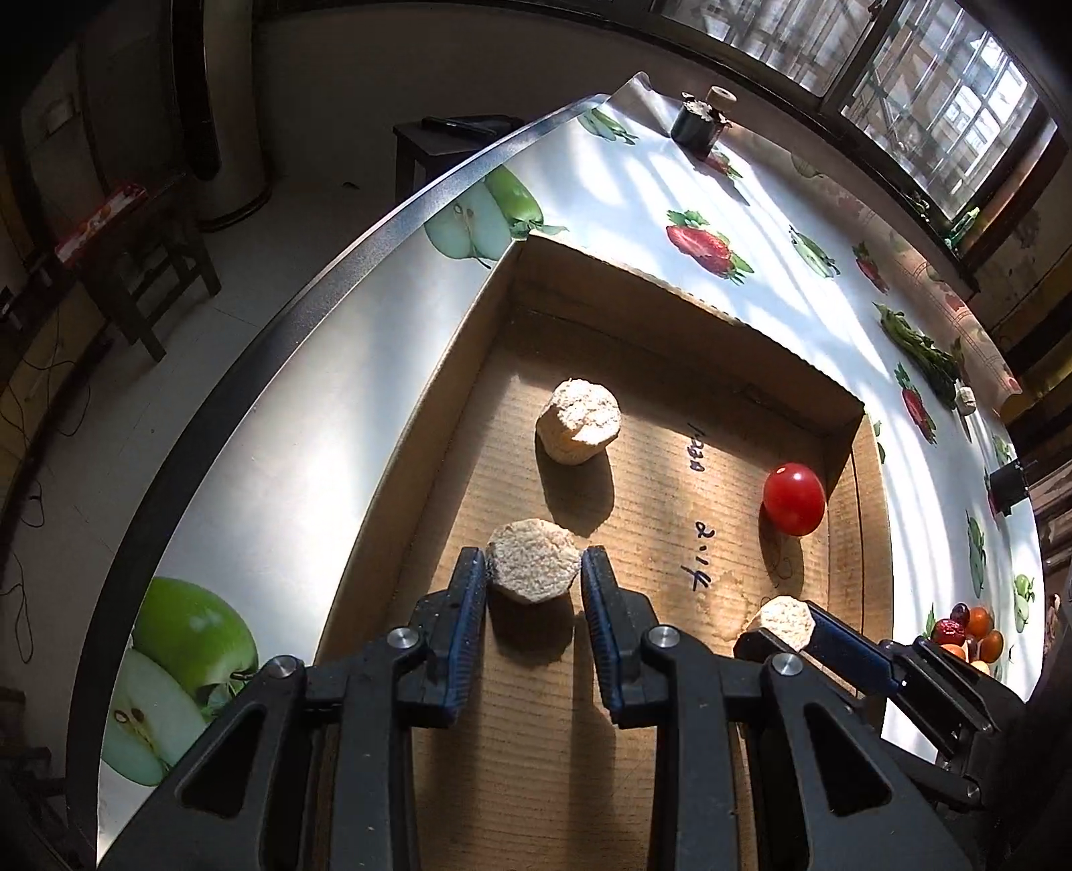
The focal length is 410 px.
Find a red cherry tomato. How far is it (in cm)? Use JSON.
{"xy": [794, 500], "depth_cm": 14.5}
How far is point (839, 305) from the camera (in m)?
0.293
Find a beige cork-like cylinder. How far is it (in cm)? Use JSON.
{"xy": [533, 577], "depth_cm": 11.8}
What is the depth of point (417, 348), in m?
0.153
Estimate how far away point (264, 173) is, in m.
1.147
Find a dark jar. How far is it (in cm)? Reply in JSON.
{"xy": [697, 124], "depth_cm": 34.5}
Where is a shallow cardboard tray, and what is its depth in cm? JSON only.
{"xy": [661, 318], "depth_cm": 17.0}
